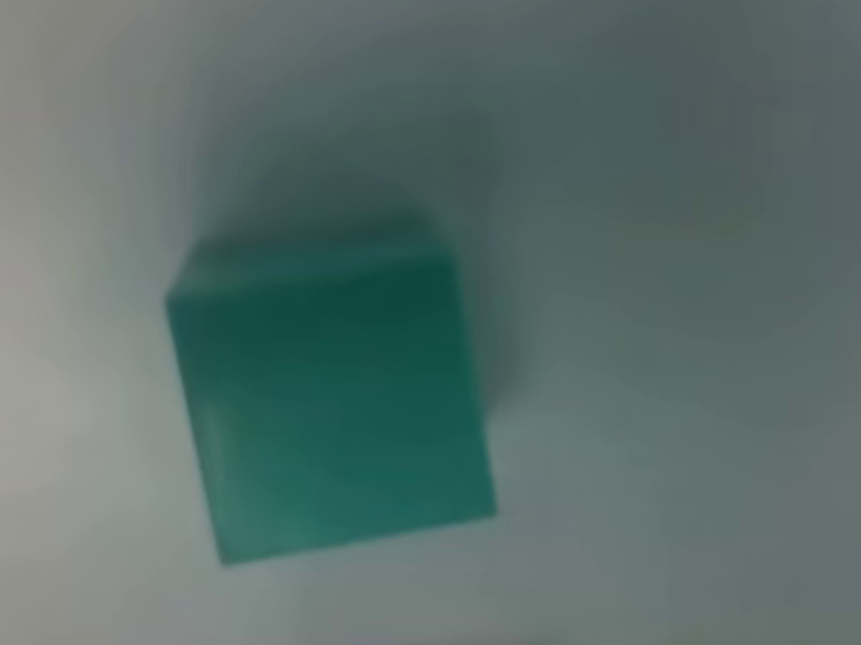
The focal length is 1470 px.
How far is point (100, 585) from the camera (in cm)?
24.3
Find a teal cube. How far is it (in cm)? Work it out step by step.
Location: (326, 372)
Edges: (189, 410), (471, 359)
Span in pixels = sqrt((471 - 189)^2 + (410 - 359)^2) = 287 px
Real span ≈ 3.9 cm
Depth = focal length * real span / span in pixels = 1470 * 3.9 / 287 = 20.0 cm
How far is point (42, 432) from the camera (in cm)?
23.8
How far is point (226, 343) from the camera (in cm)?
20.1
